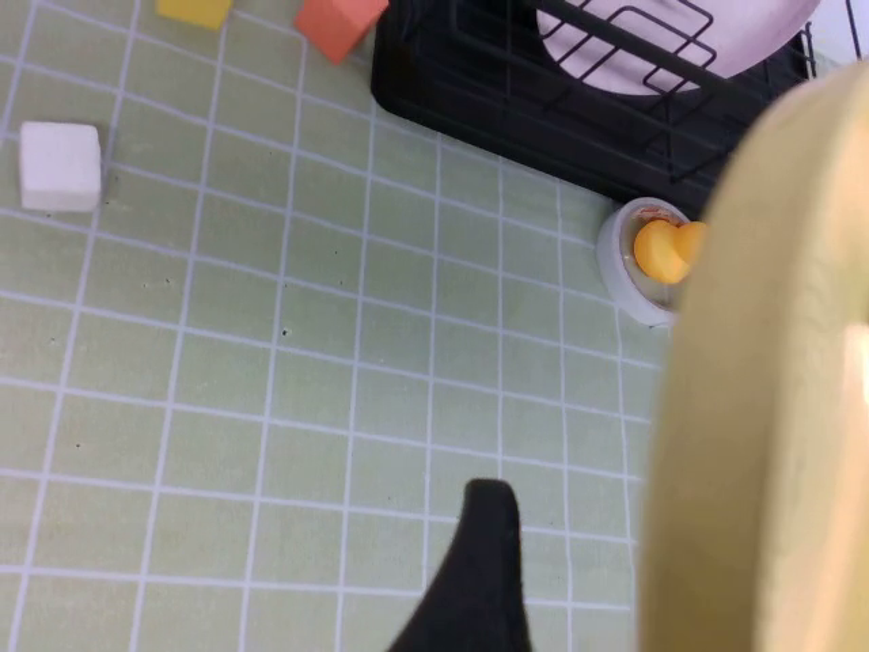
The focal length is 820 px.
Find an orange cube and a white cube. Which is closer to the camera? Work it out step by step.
Orange cube: at (340, 21), depth ~ 51.3 cm
White cube: at (61, 166), depth ~ 39.6 cm
Depths: 39.6 < 51.3
Answer: white cube
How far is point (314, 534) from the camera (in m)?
0.43
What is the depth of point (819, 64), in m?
0.81
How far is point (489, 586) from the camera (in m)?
0.08
